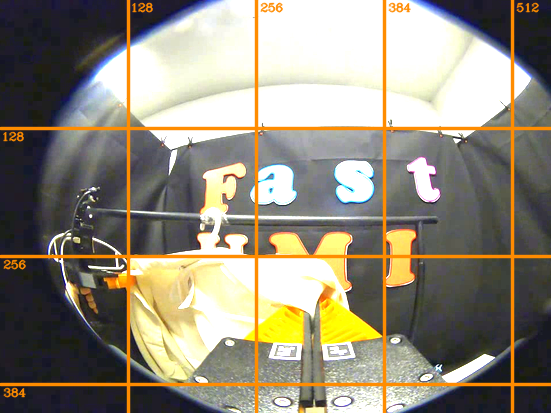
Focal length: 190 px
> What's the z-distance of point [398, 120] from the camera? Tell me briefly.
Estimated at 1.29 metres.
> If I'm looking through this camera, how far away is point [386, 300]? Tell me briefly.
Roughly 0.61 metres.
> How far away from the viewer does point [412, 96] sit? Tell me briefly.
Somewhere near 1.45 metres.
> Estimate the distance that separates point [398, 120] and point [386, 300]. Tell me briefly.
Looks like 1.72 metres.
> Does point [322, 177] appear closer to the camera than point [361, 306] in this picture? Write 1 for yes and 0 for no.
0
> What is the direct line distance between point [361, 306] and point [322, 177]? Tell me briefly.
Best guess: 0.72 metres.
